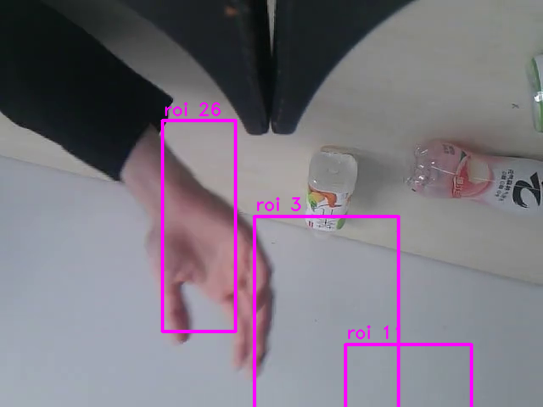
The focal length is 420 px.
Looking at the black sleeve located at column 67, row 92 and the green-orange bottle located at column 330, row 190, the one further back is the green-orange bottle.
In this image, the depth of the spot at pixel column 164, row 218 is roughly 323 mm.
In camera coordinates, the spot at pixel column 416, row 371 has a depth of 691 mm.
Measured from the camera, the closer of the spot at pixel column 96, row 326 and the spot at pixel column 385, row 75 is the spot at pixel column 385, row 75.
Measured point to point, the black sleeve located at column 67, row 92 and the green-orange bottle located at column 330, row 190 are 319 mm apart.
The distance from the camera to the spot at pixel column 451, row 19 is 376 mm.
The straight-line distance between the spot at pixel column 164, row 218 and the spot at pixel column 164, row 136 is 296 mm.
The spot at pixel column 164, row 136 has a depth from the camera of 587 mm.
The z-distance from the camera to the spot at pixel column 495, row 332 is 760 mm.
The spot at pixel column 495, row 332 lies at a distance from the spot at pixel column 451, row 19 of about 593 mm.
